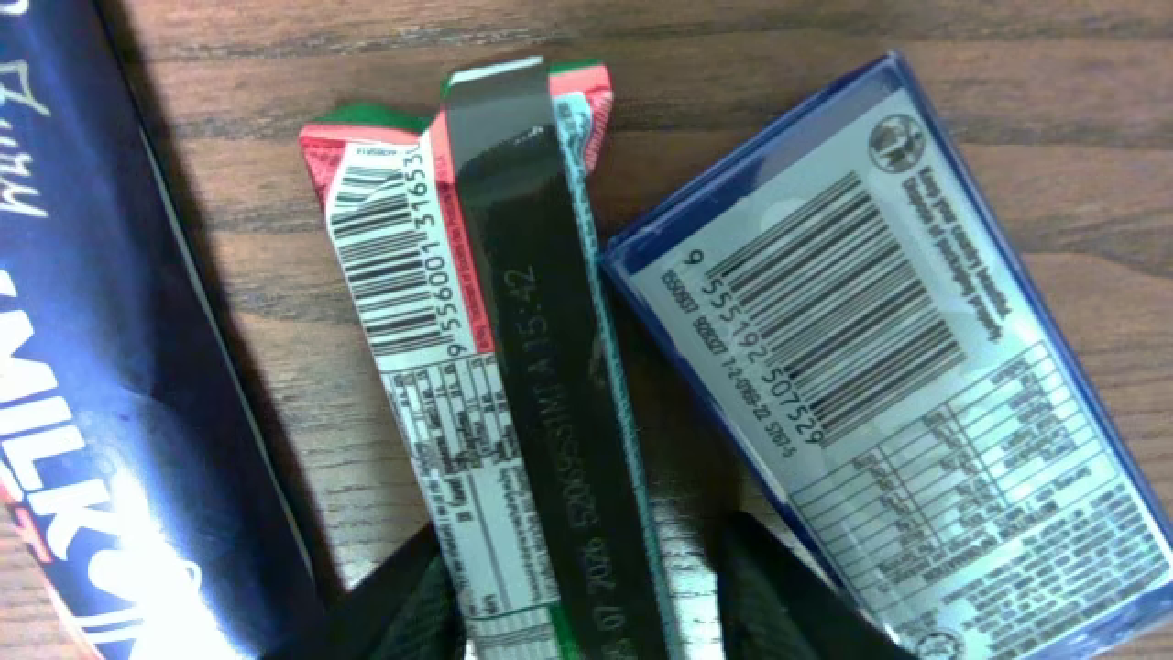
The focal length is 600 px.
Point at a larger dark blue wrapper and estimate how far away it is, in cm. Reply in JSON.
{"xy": [110, 330], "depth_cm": 7.4}
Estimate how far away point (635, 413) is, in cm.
9.2
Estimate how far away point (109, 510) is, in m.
0.07
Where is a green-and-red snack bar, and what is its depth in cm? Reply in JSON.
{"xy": [394, 314], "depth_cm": 6.7}
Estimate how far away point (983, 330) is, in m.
0.07
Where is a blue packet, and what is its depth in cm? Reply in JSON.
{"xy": [898, 349], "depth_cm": 6.7}
